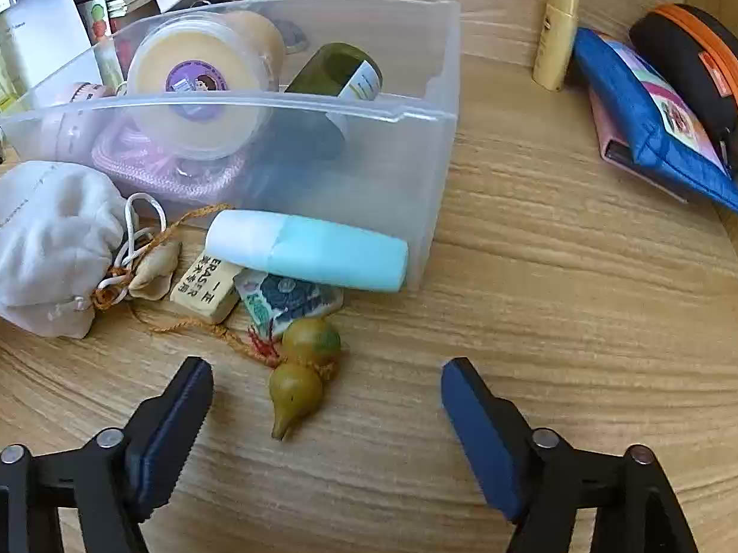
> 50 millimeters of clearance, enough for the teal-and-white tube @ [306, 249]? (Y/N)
Y
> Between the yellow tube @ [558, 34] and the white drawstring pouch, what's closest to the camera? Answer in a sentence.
Of the yellow tube @ [558, 34] and the white drawstring pouch, the lower depth value goes to the white drawstring pouch.
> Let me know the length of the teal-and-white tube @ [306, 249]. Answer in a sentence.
The longest visible dimension of the teal-and-white tube @ [306, 249] is 72 millimeters.
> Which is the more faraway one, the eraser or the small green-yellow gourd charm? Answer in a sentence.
Measured from the camera, the farther of the eraser and the small green-yellow gourd charm is the eraser.
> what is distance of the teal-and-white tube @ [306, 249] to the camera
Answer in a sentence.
The distance from the camera to the teal-and-white tube @ [306, 249] is 123 millimeters.
